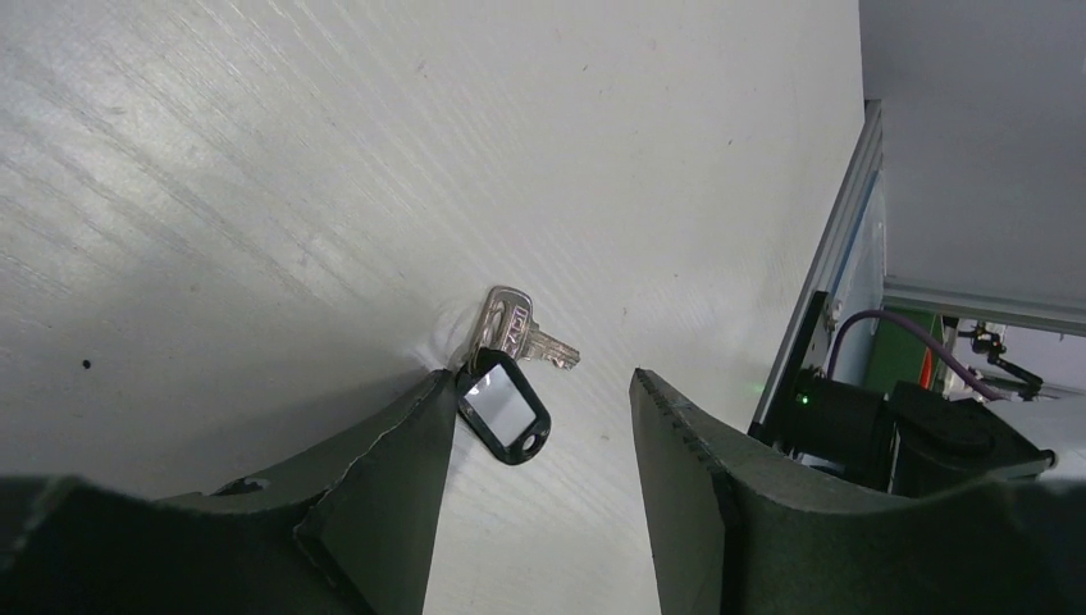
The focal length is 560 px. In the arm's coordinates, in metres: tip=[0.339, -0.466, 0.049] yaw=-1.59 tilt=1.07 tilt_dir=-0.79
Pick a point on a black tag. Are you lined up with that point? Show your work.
Black tag: pixel (503, 410)
Spot straight below the gripper: (492, 368)
Error right in the picture: about 0.004 m
Error up in the picture: about -0.014 m
Picture right, in the arm's axes = (cos(yaw), sin(yaw)) = (cos(-1.59), sin(-1.59)) = (-0.019, -1.000)
Picture up, in the arm's axes = (-sin(yaw), cos(yaw)) = (1.000, -0.019)
Move = error right * picture right + error up * picture up = 0.004 * (-0.019, -1.000) + (-0.014) * (1.000, -0.019) = (-0.014, -0.004) m
Target = tip + move = (0.339, -0.466) + (-0.014, -0.004) = (0.325, -0.470) m
Distance to move = sqrt((-0.014)^2 + (-0.004)^2) = 0.015 m
Lined up (within 0.02 m)? 0.015 < 0.02, so yes
